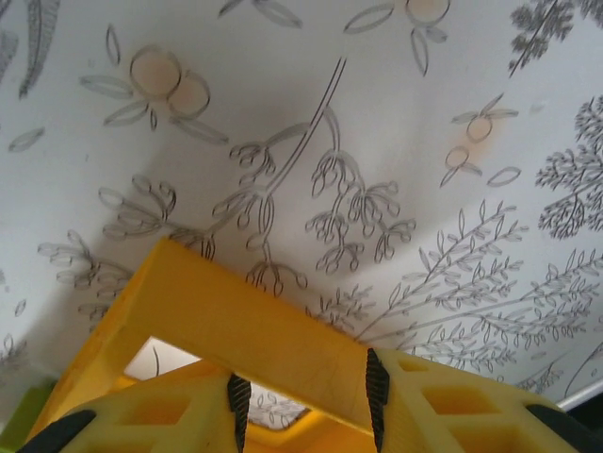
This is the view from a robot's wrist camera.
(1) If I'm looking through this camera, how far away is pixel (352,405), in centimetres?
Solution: 9.8 centimetres
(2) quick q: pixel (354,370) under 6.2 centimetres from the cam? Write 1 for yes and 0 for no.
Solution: 0
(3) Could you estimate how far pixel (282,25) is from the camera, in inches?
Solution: 3.1 inches
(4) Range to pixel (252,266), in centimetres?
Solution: 10.6 centimetres
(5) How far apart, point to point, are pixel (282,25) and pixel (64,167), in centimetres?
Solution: 6.0 centimetres
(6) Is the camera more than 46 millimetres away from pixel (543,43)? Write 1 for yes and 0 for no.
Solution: 1
